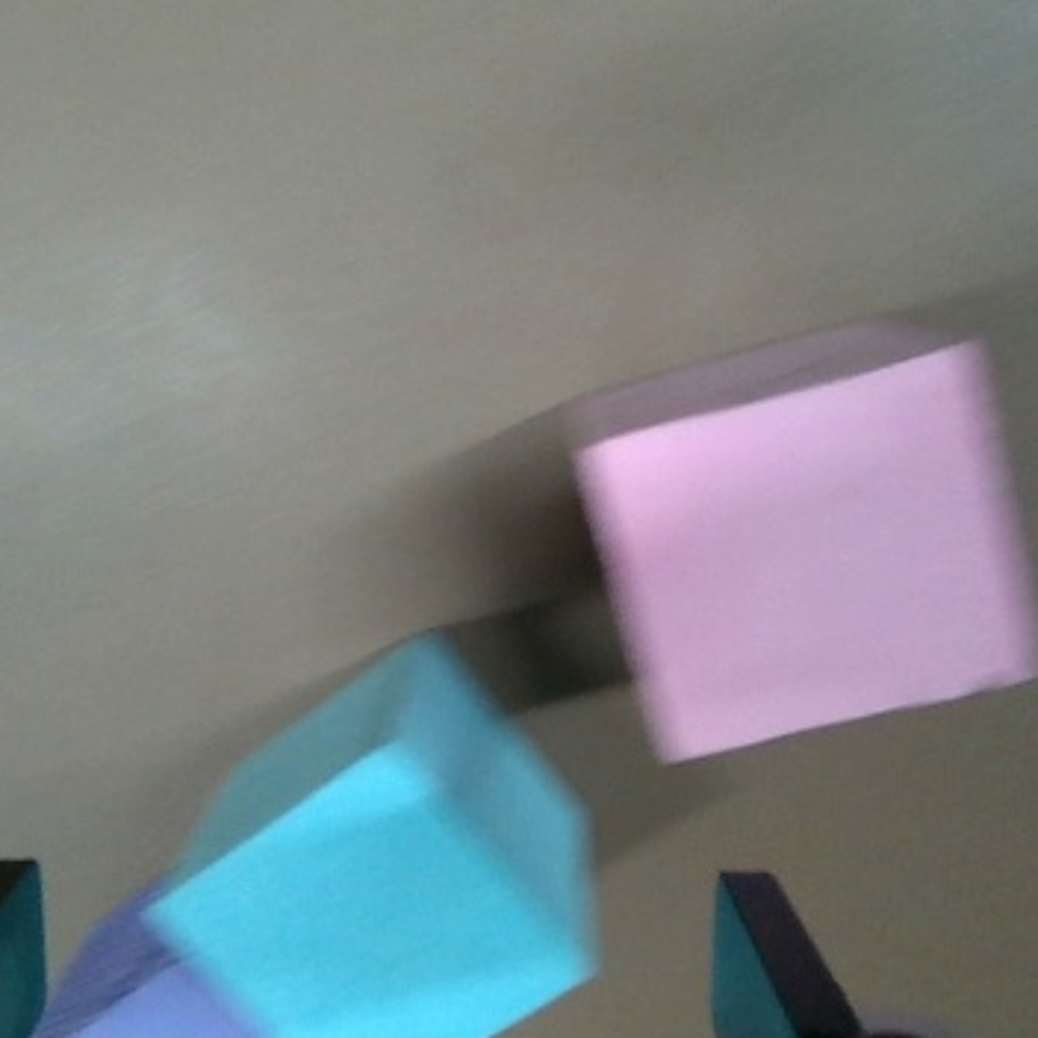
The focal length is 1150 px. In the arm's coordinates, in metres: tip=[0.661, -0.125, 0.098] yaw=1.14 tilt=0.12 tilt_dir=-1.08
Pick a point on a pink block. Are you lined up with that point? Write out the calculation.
Pink block: at (800, 502)
Where the gripper would land: (412, 799)
Offset right in the picture ≈ 0.067 m
Offset up in the picture ≈ 0.054 m
Picture right, in the arm's axes = (cos(yaw), sin(yaw)) = (cos(1.14), sin(1.14)) = (0.418, 0.909)
Picture up, in the arm's axes = (-sin(yaw), cos(yaw)) = (-0.909, 0.418)
Move = offset right * picture right + offset up * picture up = 0.067 * (0.418, 0.909) + 0.054 * (-0.909, 0.418) = (-0.021, 0.083) m
New position = tip + move = (0.661, -0.125) + (-0.021, 0.083) = (0.640, -0.042) m
Distance to move = sqrt((-0.021)^2 + 0.083^2) = 0.086 m
Lined up (within 0.02 m)? 0.086 >= 0.02, so no
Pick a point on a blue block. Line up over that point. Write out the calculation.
Blue block: at (378, 892)
Where the gripper would land: (412, 799)
Offset right in the picture ≈ -0.007 m
Offset up in the picture ≈ -0.019 m
Picture right, in the arm's axes = (cos(yaw), sin(yaw)) = (cos(1.14), sin(1.14)) = (0.418, 0.909)
Picture up, in the arm's axes = (-sin(yaw), cos(yaw)) = (-0.909, 0.418)
Move = offset right * picture right + offset up * picture up = -0.007 * (0.418, 0.909) + (-0.019) * (-0.909, 0.418) = (0.014, -0.014) m
New position = tip + move = (0.661, -0.125) + (0.014, -0.014) = (0.675, -0.139) m
Distance to move = sqrt(0.014^2 + (-0.014)^2) = 0.01980 m
Already lined up (within 0.02 m)? 0.01980 < 0.02, so yes
